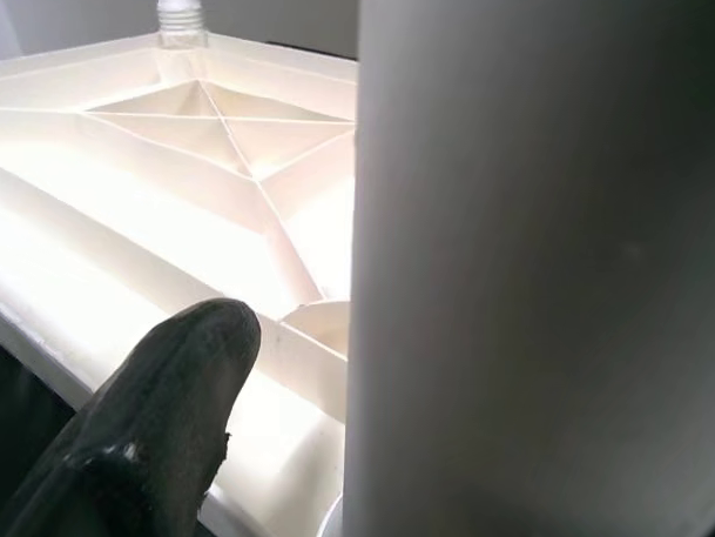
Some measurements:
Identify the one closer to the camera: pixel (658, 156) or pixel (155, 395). pixel (658, 156)
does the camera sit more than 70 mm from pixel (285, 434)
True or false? True
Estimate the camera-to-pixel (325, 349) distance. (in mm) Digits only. 127
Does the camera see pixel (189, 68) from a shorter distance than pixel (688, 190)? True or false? False
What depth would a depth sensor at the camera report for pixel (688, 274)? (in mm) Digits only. 46
